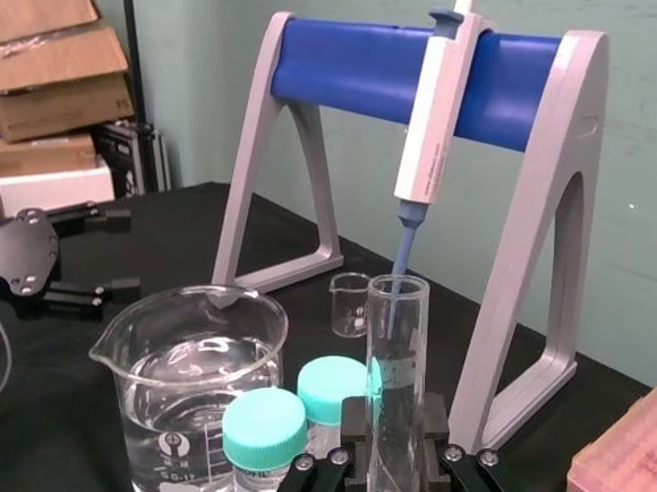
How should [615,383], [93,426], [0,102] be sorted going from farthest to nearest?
[0,102] → [615,383] → [93,426]

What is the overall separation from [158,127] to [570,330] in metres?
1.652

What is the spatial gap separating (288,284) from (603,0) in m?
0.518

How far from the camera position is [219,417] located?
253 millimetres

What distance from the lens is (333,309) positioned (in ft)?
1.588

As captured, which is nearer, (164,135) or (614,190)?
(614,190)

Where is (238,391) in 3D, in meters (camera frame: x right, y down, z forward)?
(-0.042, 0.068, 0.250)

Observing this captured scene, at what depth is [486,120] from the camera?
1.050 ft

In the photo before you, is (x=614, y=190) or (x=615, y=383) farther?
(x=614, y=190)

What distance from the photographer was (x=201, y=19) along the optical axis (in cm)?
138.0

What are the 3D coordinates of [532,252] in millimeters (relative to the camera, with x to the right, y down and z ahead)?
(119, 4, 295)

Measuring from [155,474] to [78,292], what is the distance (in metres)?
0.144

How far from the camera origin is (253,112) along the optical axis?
1.558 feet

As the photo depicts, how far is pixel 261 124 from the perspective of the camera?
1.564ft

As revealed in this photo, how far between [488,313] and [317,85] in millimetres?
235

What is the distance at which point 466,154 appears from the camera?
82.3cm

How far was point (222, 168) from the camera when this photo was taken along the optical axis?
1.509 meters

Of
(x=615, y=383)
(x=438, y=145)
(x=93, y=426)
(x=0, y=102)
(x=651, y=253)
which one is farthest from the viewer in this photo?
(x=0, y=102)

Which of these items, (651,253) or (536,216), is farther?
(651,253)

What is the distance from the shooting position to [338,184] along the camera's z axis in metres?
1.095

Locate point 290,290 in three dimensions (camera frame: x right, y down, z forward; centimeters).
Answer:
(-3.9, 4.8, 56.2)

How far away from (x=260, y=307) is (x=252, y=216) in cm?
46.1

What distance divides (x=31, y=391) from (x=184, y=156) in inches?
53.50
